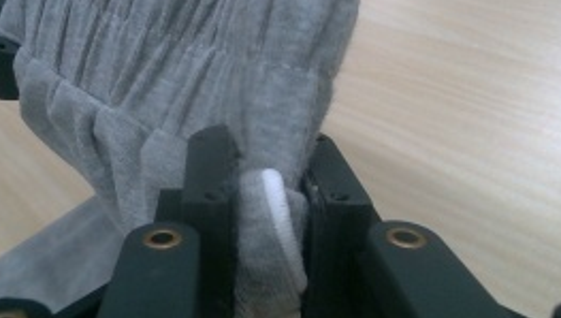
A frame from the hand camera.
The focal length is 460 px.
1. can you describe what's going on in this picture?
a black two-fingered gripper is pinching a piece of grey clothing or cloth that has a gathered, elastic-looking band. a white cord or strip shows near the pinched part. it's all above a pale wood-look surface.
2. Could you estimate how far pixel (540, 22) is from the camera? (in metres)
About 0.358 m from the camera.
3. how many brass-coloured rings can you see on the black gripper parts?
two of them
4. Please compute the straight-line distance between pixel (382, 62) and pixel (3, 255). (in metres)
Somewhere around 0.283 m.
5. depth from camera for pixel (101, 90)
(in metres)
About 0.143 m.
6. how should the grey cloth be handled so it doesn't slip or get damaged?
keep a firm but gentle pinch on a thick fold and move it slowly so it doesn't snag or stretch.
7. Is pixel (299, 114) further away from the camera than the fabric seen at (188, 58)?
No.
